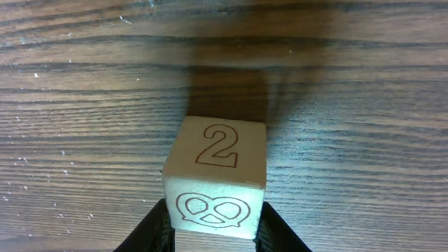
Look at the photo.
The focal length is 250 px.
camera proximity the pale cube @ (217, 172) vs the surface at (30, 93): The pale cube @ (217, 172)
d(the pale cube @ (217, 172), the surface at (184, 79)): 3.5 centimetres
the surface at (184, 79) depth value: 8.7 centimetres
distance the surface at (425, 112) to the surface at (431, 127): 0.8 centimetres
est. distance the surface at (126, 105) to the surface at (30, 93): 4.1 centimetres
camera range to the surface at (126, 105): 9.7 centimetres
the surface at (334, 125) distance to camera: 9.0 centimetres
